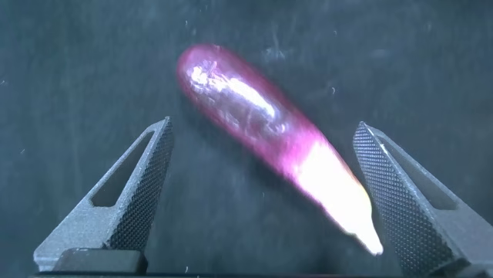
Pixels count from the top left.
The camera is separated from the eggplant by 14.5 centimeters.
The real-world width of the eggplant is close to 3.5 centimeters.
Taking its longest dimension, the eggplant measures about 14.8 centimeters.
